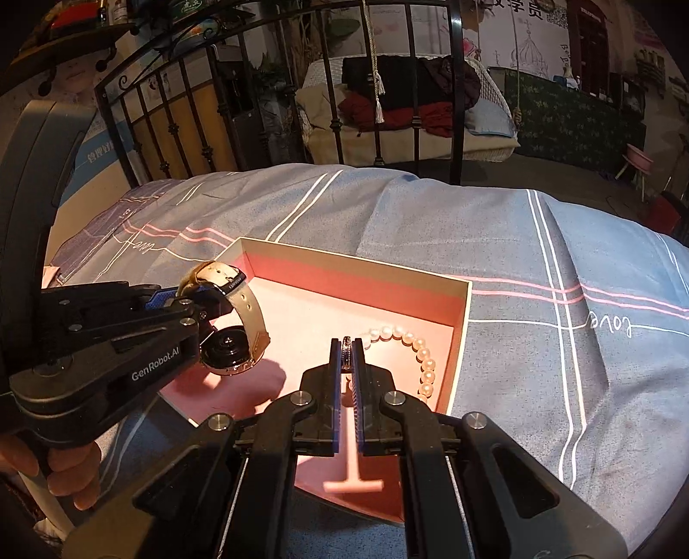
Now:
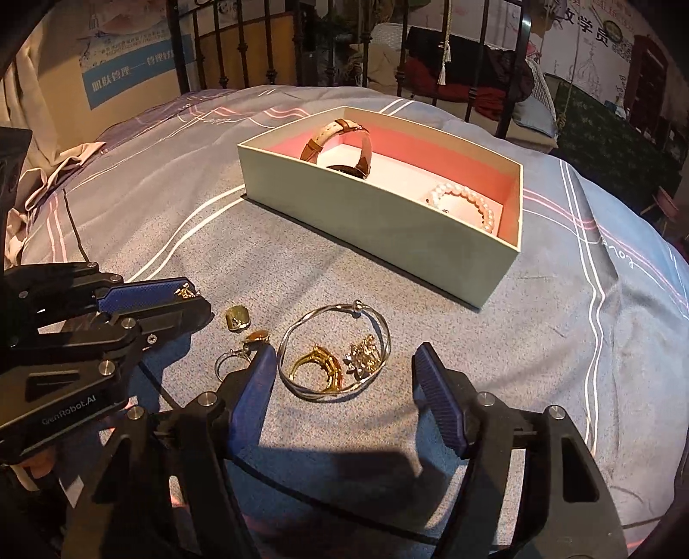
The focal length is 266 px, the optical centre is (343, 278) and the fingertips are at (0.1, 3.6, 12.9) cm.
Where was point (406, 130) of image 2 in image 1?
[317, 261]
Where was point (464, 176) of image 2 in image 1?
[397, 305]
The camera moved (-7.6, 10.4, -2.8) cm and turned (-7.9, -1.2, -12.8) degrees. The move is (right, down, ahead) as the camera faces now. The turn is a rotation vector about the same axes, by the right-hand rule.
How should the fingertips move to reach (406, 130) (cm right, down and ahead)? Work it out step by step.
Same point in image 1: (317, 261)
Lens distortion: too large to triangulate
Depth ~ 23.4 cm
Right of the camera ~ 6.4 cm
Down from the camera ~ -15.0 cm
Offset = (right, down, depth) - fingertips = (6.4, -15.0, 23.4) - (0.1, 3.6, 12.9) = (6.3, -18.6, 10.5) cm
Is that point where the fingertips would close? no
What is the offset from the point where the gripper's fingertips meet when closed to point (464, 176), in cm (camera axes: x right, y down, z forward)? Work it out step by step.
Same point in image 1: (397, 305)
Lens distortion: too large to triangulate
Depth ~ 23.1 cm
Right of the camera ~ 12.0 cm
Down from the camera ~ -10.1 cm
Offset = (right, down, depth) - fingertips = (12.0, -10.1, 23.1) - (0.1, 3.6, 12.9) = (11.9, -13.7, 10.2) cm
Is that point where the fingertips would close? no
